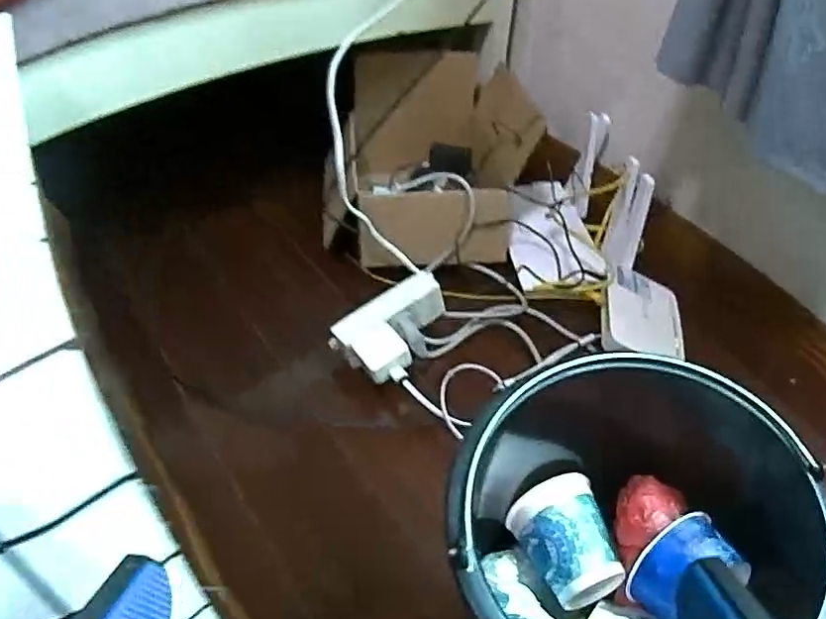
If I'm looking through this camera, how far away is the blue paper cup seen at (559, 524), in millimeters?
419 millimeters
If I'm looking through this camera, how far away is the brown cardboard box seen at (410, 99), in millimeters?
859 millimeters
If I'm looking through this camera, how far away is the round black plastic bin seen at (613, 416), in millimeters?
411 millimeters
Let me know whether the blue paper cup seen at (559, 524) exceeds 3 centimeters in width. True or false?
true
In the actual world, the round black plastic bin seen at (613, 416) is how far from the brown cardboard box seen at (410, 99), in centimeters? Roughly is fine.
66 centimeters
